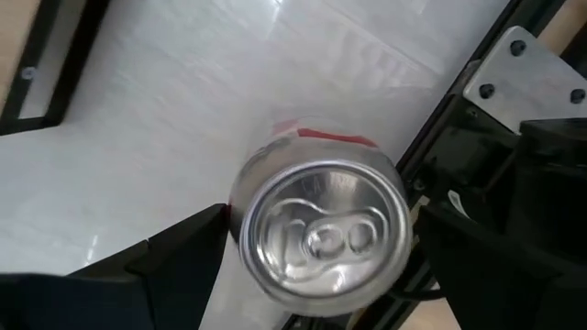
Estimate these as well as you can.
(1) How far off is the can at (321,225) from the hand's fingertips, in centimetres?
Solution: It measures 2.1 cm.
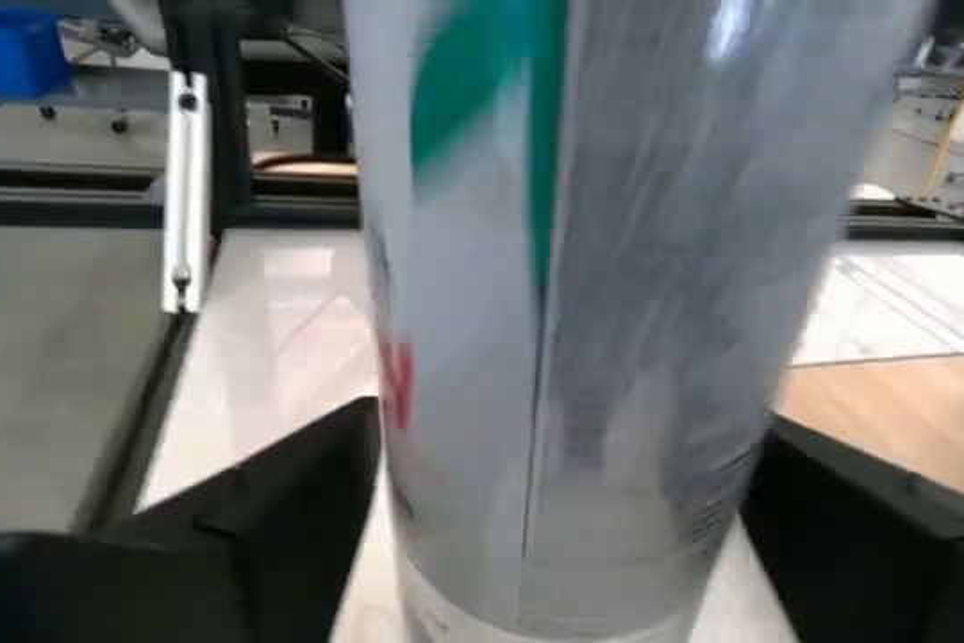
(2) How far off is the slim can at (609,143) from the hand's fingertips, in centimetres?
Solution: It measures 6.9 cm.
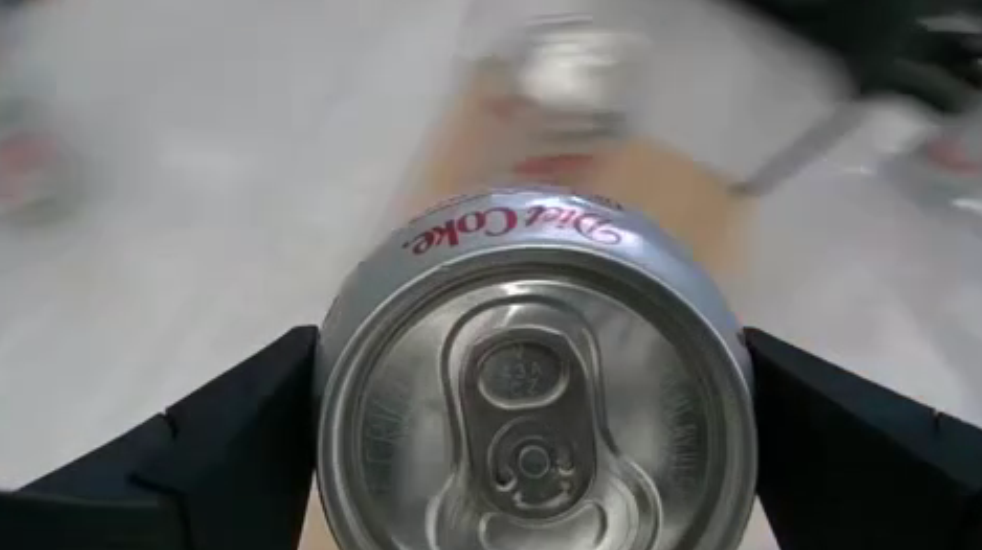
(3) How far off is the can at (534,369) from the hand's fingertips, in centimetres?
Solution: It measures 2.2 cm.
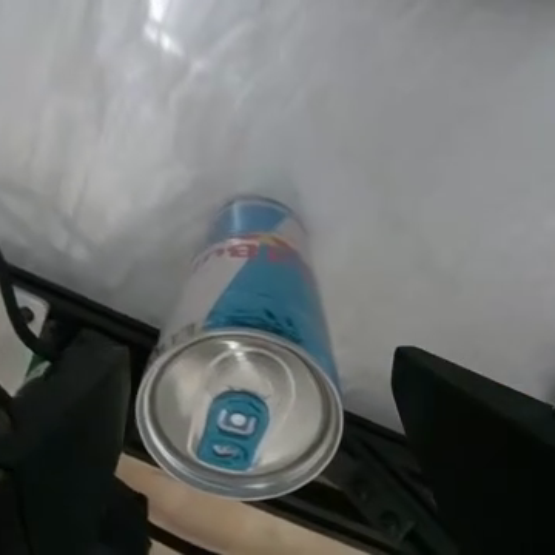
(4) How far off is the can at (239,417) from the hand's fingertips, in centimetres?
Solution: It measures 3.3 cm.
